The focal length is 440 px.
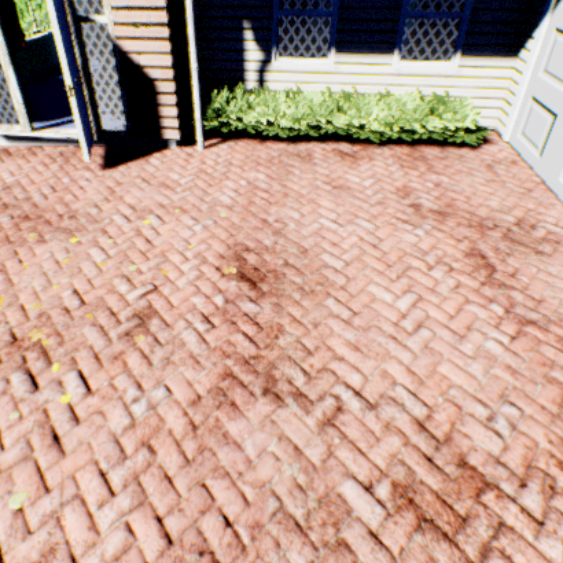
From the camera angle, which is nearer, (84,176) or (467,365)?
(467,365)

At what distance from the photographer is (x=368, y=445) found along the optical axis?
129 inches

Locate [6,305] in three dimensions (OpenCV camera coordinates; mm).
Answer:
(-2743, 224, 4255)

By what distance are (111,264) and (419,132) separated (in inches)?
207

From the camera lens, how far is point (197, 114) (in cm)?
673

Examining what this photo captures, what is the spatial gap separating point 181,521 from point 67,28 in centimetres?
633

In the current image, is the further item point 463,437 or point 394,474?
point 463,437

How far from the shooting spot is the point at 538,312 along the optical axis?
4.34 m

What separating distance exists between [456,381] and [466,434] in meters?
0.47

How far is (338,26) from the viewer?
6.77 meters

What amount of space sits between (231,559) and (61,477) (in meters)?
1.27

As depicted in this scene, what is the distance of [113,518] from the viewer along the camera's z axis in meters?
2.86

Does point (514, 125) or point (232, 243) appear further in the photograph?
point (514, 125)

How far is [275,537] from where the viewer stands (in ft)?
9.25

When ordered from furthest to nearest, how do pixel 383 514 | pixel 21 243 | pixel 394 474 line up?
pixel 21 243
pixel 394 474
pixel 383 514

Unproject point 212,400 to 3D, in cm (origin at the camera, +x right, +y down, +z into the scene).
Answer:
(-55, 91, 352)

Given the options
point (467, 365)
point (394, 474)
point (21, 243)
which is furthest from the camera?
point (21, 243)

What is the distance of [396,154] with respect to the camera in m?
7.05

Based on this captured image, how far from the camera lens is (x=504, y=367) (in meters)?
3.84

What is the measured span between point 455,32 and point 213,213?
522cm

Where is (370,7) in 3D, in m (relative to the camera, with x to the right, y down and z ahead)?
(1.39, -4.32, 6.57)

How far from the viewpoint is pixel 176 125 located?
6.85m

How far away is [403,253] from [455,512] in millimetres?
2710
